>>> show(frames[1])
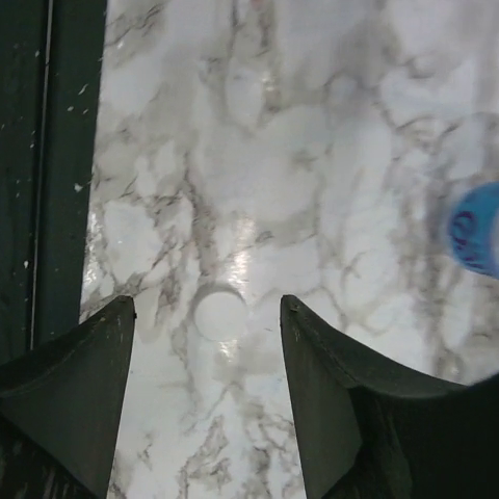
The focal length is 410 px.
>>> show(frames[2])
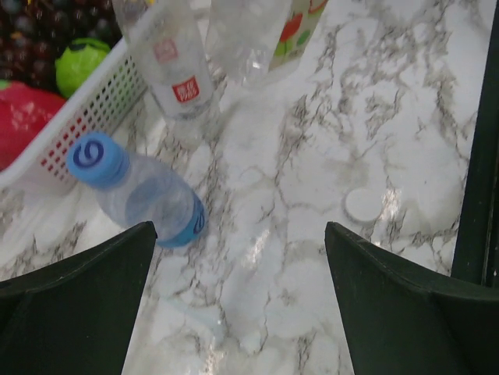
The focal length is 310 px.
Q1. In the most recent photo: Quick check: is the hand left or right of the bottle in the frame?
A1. right

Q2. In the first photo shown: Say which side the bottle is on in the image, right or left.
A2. right

